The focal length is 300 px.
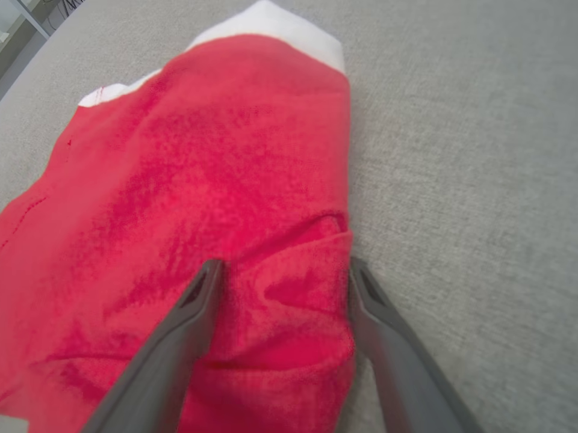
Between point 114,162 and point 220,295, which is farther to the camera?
point 114,162

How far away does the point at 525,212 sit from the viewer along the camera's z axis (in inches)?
3.43

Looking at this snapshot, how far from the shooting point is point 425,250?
9.3 centimetres

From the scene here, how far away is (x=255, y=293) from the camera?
0.292ft

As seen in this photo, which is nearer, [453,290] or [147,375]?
[147,375]

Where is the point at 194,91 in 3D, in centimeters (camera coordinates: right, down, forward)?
(-3.2, -4.3, 10.0)

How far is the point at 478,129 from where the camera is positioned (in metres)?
0.103

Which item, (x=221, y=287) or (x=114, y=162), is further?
(x=114, y=162)

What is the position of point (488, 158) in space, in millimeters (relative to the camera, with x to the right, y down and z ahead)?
(65, -19, 98)

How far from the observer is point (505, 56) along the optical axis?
113 millimetres

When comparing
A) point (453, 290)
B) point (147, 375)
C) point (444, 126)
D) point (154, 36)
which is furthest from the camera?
point (154, 36)

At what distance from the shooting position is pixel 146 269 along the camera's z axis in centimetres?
10.4

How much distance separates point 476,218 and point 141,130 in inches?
4.67

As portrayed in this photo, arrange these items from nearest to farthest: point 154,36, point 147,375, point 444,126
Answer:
point 147,375
point 444,126
point 154,36

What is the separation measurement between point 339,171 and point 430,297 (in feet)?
0.151

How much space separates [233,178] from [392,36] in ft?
0.341

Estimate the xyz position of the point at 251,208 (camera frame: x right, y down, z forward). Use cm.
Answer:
(-1.2, -0.3, 9.8)

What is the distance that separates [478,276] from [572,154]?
48mm

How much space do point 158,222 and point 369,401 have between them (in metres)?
0.089

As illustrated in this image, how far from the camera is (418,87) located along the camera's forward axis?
0.119m

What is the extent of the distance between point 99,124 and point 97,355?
0.318 ft

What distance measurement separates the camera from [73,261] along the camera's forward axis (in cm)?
11.1

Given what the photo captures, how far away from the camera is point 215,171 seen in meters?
0.102
